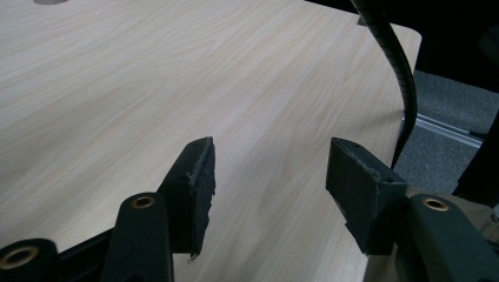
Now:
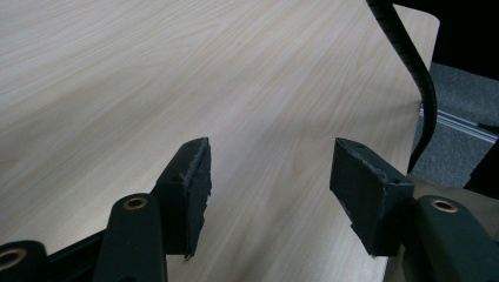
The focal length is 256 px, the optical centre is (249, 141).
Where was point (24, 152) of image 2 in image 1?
[32, 162]
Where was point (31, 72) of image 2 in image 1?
[38, 87]
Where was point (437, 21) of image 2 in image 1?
[419, 36]
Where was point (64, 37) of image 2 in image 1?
[68, 53]
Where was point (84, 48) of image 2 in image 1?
[87, 64]
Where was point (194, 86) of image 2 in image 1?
[192, 99]
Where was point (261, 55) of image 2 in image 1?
[255, 69]
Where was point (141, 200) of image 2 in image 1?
[149, 199]
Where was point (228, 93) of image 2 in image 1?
[224, 105]
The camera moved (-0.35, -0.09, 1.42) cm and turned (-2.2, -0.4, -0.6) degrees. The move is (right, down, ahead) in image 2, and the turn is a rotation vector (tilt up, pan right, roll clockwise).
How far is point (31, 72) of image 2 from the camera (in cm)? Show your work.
Match in image 1: (38, 87)
Lens distortion: small
Without the rotation = (38, 87) rotated by (2.2, 0.4, 0.6) degrees = (40, 75)
Parallax in x = 40 - 31 = 9 px, too small to triangulate
Depth: about 23.4 cm
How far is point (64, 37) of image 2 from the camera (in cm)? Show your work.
Match in image 1: (68, 53)
Lens distortion: small
Without the rotation = (68, 53) rotated by (2.2, 0.4, 0.6) degrees = (69, 40)
Parallax in x = 69 - 64 = 5 px, too small to triangulate
Depth: about 27.3 cm
